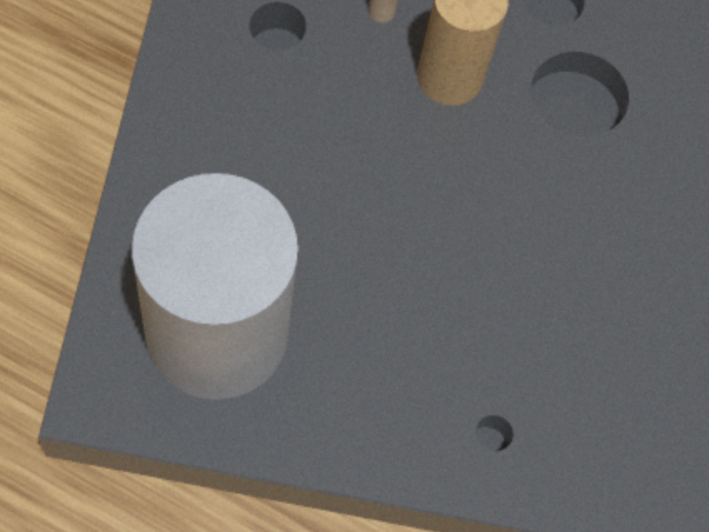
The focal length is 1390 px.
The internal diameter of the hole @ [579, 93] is 1.0 inches.
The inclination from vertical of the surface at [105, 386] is 90°.
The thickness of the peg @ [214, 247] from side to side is 1.3 inches.
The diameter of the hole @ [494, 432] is 0.3 inches.
